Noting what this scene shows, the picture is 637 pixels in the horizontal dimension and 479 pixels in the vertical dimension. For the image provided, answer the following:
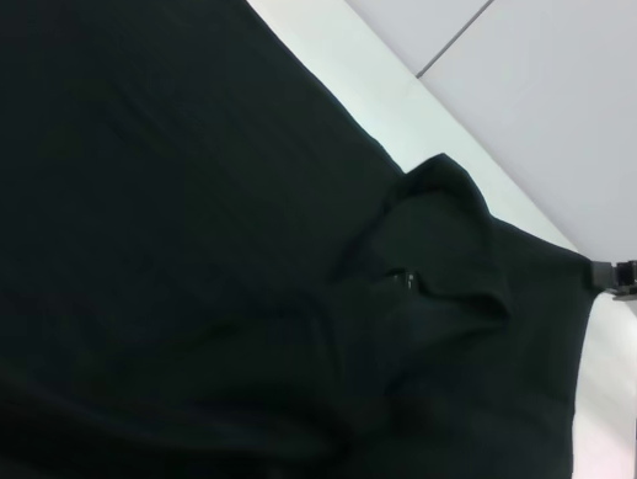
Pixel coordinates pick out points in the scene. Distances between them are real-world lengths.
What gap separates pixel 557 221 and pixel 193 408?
710 millimetres

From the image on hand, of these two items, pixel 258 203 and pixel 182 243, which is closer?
pixel 182 243

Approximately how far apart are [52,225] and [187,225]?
0.076 m

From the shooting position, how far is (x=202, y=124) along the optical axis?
1.445ft

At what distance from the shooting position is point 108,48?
428 millimetres

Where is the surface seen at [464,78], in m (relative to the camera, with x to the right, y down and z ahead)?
(0.178, -0.197, 0.910)

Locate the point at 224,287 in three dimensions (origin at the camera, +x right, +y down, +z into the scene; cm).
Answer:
(-4.4, 2.2, 35.1)

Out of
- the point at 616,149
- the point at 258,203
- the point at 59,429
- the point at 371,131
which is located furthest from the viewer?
the point at 616,149

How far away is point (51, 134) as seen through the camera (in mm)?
341

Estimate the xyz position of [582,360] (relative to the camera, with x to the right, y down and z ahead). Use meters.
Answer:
(0.221, 0.101, 0.629)

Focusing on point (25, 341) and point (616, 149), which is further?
point (616, 149)

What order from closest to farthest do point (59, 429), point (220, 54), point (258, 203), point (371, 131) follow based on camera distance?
1. point (59, 429)
2. point (258, 203)
3. point (220, 54)
4. point (371, 131)

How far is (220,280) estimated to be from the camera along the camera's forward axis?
0.353 m

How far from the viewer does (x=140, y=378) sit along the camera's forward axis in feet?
0.916

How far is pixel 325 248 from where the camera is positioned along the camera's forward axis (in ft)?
1.449

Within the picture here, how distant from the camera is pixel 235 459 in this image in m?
0.280

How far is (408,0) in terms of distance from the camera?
3.003 feet

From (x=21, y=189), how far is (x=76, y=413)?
0.103 meters

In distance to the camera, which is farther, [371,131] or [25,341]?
[371,131]

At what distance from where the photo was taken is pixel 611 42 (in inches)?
32.96

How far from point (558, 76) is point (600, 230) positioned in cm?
18.9

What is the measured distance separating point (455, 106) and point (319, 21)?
0.745ft

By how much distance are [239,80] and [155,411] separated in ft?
0.968
